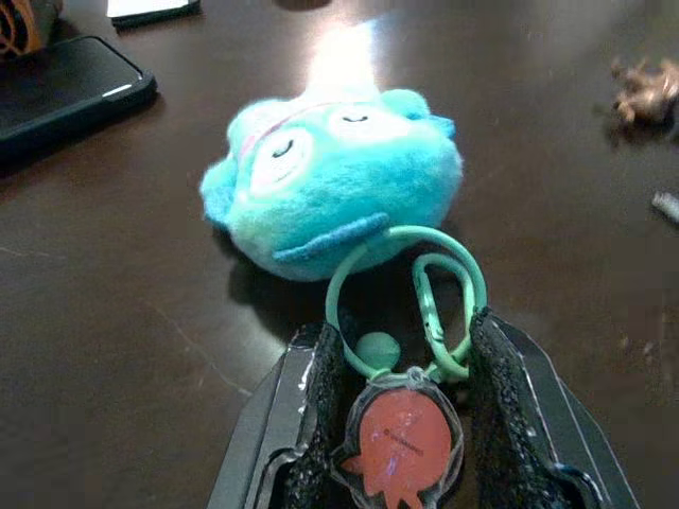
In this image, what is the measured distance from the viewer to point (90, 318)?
0.141 m

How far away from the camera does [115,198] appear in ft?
0.589

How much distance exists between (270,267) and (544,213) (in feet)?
0.340

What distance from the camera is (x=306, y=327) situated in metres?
0.095

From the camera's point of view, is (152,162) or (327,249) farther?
(152,162)

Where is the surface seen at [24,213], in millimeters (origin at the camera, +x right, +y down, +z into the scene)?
(-133, -16, 179)

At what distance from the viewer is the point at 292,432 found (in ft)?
0.233

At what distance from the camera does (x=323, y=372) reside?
0.279 feet

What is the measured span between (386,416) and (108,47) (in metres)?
0.268

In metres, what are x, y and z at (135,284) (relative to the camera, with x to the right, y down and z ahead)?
(-0.072, 0.011, 0.148)

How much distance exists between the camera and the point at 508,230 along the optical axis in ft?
0.509

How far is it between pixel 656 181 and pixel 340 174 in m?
0.136

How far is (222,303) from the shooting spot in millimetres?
141

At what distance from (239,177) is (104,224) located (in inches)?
2.90

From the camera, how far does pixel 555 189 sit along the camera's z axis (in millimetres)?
168

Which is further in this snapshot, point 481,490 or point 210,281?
point 210,281

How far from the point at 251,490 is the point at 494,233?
0.396 ft

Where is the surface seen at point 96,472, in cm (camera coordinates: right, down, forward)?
(-6.4, 5.7, 11.1)

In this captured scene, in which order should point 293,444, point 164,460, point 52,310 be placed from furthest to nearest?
1. point 52,310
2. point 164,460
3. point 293,444

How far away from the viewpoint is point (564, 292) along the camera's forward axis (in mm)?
138

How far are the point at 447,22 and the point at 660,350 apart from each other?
23.0 centimetres

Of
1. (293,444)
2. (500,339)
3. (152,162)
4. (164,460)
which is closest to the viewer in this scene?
(293,444)

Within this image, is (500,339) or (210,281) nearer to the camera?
(500,339)
